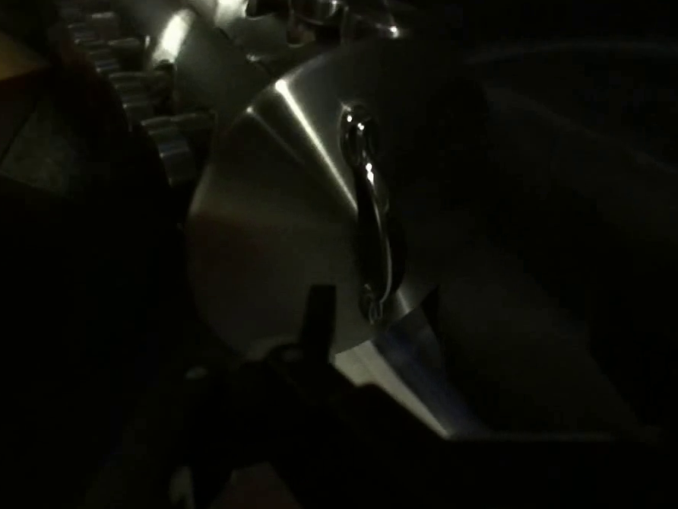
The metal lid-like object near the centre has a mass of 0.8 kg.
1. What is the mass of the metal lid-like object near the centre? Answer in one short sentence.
Its mass is 0.8 kg.
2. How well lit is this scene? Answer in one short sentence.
The scene is very dark, with only a few bright reflections.
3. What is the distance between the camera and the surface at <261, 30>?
That's 32.2 cm.
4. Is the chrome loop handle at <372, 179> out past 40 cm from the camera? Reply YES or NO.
NO.
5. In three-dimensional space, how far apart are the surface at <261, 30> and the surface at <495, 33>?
Around 26.1 cm.
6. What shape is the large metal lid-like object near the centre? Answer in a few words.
Round, like a disc
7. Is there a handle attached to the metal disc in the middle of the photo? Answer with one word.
Yes
